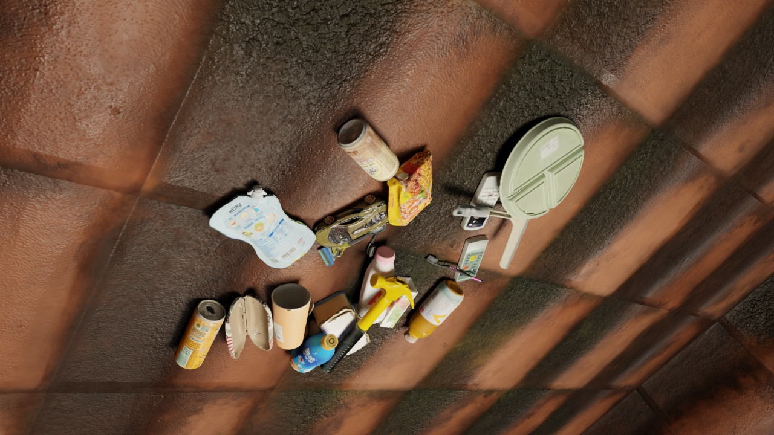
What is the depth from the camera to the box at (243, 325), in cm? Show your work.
Edges: (237, 297), (237, 358)
Actual size parallel to the image plane ≈ 12.4 cm
Size in pixels = 358 - 297 = 61 px
Focal length ≈ 550 px
Depth = focal length * actual size / size in pixels = 550 * 12.4 / 61 = 111.8 cm
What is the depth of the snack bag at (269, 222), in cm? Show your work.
Edges: (229, 201), (306, 253)
Actual size parallel to the image plane ≈ 16.3 cm
Size in pixels = sqrt((306 - 229)^2 + (253 - 201)^2) = 93 px
Depth = focal length * actual size / size in pixels = 550 * 16.3 / 93 = 96.4 cm
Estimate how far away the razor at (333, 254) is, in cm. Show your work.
Edges: (318, 251), (385, 228)
Actual size parallel to the image plane ≈ 14.2 cm
Size in pixels = sqrt((385 - 318)^2 + (251 - 228)^2) = 71 px
Depth = focal length * actual size / size in pixels = 550 * 14.2 / 71 = 110.0 cm
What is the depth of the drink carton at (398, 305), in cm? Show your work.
Edges: (409, 277), (389, 328)
Actual size parallel to the image plane ≈ 12.8 cm
Size in pixels = sqrt((409 - 389)^2 + (328 - 277)^2) = 55 px
Depth = focal length * actual size / size in pixels = 550 * 12.8 / 55 = 128.0 cm
